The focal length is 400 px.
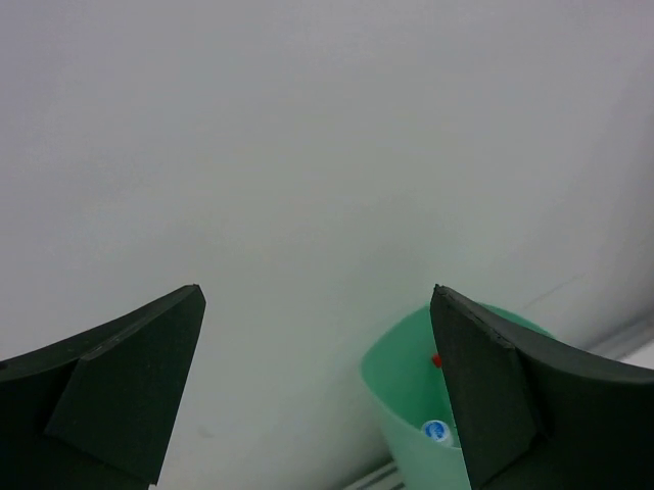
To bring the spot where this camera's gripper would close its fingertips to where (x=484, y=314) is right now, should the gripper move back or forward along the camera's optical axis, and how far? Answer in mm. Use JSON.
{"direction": "back", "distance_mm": 40}

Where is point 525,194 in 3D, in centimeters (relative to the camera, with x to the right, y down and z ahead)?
(30.0, -7.9, 61.4)

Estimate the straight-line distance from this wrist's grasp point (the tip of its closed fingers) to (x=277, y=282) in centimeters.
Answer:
38.2

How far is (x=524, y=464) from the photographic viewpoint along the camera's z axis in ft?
0.259

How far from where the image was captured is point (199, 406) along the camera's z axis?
0.549 m

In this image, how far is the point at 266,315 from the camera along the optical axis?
21.08 inches

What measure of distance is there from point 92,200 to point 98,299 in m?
0.117

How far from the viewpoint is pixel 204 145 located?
0.439m

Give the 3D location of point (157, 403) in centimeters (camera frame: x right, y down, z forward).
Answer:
(-4.9, 4.5, 11.3)

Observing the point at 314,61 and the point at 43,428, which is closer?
the point at 43,428

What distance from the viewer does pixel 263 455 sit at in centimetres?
61.0

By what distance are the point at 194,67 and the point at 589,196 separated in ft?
2.065

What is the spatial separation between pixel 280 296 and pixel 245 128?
0.718 feet

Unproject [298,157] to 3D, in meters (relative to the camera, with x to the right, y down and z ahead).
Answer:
(-0.038, -0.105, 0.479)

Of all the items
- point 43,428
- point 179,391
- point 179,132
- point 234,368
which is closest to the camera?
point 43,428

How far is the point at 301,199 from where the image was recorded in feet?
1.635

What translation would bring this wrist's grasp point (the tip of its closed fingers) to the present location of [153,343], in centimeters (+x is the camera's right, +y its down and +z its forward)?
(-4.2, 0.9, -3.8)

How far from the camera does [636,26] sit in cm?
57.8

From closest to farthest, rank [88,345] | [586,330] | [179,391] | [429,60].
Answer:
[88,345] < [179,391] < [429,60] < [586,330]

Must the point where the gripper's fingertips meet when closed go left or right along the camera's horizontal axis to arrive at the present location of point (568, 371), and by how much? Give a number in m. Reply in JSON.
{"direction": "right", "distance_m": 0.047}

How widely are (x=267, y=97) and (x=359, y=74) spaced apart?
0.371 feet

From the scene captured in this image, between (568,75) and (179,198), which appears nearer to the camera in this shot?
(179,198)

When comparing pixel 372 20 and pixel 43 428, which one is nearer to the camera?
pixel 43 428

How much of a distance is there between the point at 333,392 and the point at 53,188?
456 millimetres

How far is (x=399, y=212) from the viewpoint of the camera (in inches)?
21.71

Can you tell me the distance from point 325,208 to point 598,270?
546 mm

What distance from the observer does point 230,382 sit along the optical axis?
0.552 meters
